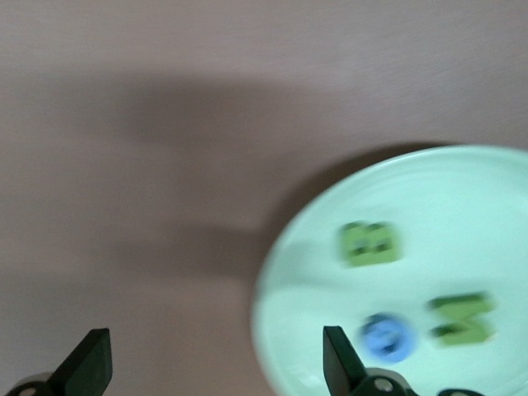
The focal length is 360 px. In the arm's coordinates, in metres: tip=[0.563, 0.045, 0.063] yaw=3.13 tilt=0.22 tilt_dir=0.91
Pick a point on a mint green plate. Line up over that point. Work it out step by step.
Mint green plate: pixel (458, 204)
Going straight down, the gripper lands at: (236, 266)
Gap right in the picture ≈ 0.124 m
Gap up in the picture ≈ 0.045 m
Picture right, in the arm's axes = (cos(yaw), sin(yaw)) = (cos(3.13), sin(3.13)) = (-1.000, 0.012)
Picture up, in the arm's axes = (-sin(yaw), cos(yaw)) = (-0.012, -1.000)
Move = gap right × picture right + gap up × picture up = 0.124 × (-1.000, 0.012) + 0.045 × (-0.012, -1.000) = (-0.125, -0.044) m
Target = tip + move = (0.563, 0.045) + (-0.125, -0.044) = (0.438, 0.001) m
Distance to move = √((-0.125)² + (-0.044)²) = 0.133 m
Already lined up (within 0.02 m)? 0.133 ≥ 0.02, so no
